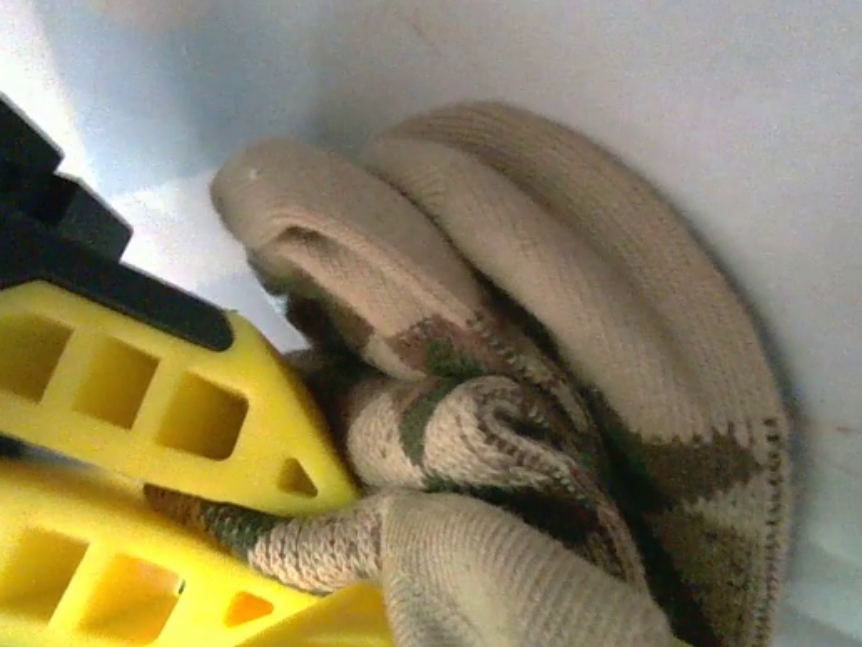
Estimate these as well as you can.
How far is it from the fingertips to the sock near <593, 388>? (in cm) That's about 3.9 centimeters.
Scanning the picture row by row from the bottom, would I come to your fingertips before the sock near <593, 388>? Yes.
